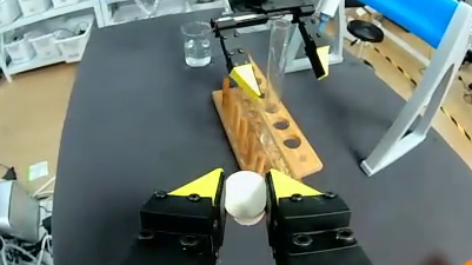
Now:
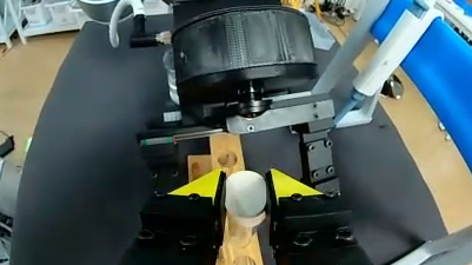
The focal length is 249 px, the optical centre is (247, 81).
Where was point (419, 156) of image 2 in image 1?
hidden
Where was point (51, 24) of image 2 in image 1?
[35, 59]
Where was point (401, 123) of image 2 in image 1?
hidden
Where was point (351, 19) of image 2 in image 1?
hidden
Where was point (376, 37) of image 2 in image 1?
out of view
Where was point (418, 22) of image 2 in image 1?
out of view
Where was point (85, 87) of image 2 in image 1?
[110, 69]
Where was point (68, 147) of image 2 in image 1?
[106, 109]
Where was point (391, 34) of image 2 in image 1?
out of view
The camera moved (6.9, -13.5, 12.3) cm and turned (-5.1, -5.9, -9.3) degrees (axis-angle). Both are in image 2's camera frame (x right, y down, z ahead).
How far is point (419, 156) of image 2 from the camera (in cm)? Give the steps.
In image 1: hidden, so can't triangulate
Depth by eye ~ 129.8 cm
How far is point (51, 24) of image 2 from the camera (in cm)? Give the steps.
In image 1: (35, 59)
Lens distortion: too large to triangulate
Depth by eye ~ 164.3 cm
